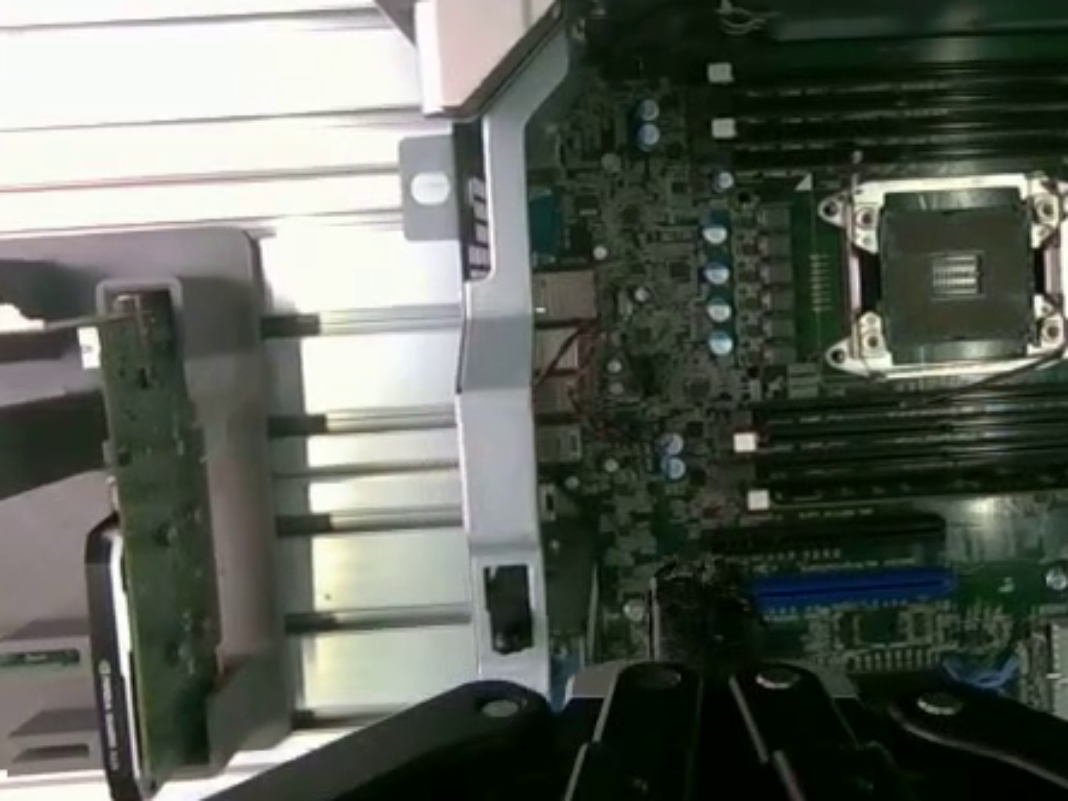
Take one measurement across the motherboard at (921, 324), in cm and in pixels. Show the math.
Physical size ≈ 23.8 cm
Opposite edges: (918, 48), (926, 668)
Size in pixels = √((926 − 918)² + (668 − 48)²) = 620 px
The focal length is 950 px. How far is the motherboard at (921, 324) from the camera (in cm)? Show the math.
Depth = focal length × physical size / size in pixels = 950 × 23.8 / 620 = 36.5 cm
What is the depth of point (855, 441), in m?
0.359
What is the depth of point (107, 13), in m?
0.366
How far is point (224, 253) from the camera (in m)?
0.365
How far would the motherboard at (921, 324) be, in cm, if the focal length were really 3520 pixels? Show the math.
Depth = focal length × physical size / size in pixels = 3520 × 23.8 / 620 = 135.1 cm
